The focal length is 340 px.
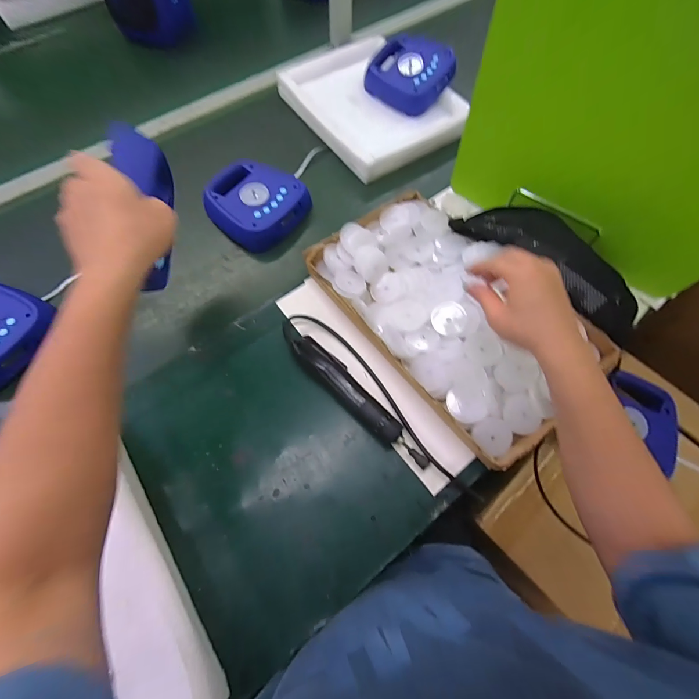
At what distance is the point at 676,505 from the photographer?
0.320 metres

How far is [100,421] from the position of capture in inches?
10.54

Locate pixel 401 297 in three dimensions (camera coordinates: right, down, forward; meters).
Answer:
(0.081, -0.081, 0.527)

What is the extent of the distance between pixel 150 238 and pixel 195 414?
264mm

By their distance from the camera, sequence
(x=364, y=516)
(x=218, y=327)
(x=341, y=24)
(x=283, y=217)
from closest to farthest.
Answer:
(x=364, y=516), (x=218, y=327), (x=283, y=217), (x=341, y=24)

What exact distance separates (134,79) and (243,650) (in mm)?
1556

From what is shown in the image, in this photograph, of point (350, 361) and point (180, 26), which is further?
point (180, 26)

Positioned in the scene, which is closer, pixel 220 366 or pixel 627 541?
pixel 627 541

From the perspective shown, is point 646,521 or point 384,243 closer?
point 646,521

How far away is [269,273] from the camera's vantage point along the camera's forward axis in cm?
58.9

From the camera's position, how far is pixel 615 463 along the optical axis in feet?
1.095

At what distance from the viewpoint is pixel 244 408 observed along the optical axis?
19.16 inches

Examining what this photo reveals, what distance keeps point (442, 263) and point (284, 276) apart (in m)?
0.268

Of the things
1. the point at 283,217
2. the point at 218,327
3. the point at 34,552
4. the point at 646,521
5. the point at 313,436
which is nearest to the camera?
the point at 34,552

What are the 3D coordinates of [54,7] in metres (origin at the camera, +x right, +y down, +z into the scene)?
(-0.801, -0.930, 0.917)

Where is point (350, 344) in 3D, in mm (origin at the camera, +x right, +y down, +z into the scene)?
(1, -8, 523)

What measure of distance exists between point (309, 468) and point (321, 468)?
0.054 feet

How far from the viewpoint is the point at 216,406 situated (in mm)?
488

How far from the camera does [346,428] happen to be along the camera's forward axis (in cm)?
47.5

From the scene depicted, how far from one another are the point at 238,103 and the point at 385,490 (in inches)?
33.91

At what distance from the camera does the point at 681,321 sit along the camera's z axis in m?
1.015

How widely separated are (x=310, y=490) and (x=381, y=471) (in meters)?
0.096

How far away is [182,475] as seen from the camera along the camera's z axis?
444 millimetres
